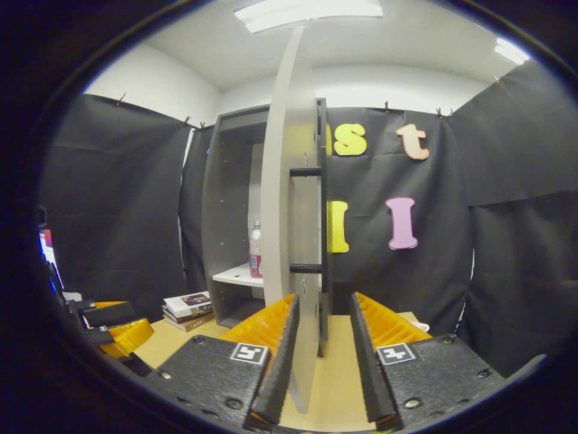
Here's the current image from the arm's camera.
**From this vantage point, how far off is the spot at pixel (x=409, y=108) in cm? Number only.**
94.3

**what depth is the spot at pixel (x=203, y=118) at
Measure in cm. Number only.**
156.4

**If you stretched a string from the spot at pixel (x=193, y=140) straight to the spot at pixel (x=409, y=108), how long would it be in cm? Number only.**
157.5

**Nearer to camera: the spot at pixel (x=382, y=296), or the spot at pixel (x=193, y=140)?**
spot at pixel (x=382, y=296)

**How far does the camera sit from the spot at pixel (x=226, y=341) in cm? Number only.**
6.7

